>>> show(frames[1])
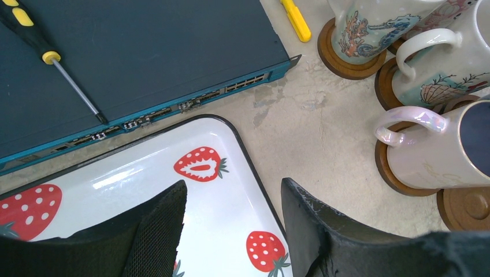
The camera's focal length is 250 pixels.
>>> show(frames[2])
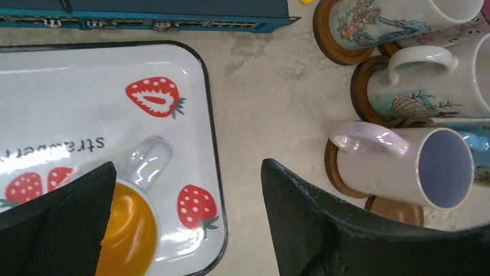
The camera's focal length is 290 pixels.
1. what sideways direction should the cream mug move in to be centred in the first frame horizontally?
left
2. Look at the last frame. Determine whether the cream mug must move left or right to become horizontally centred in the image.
left
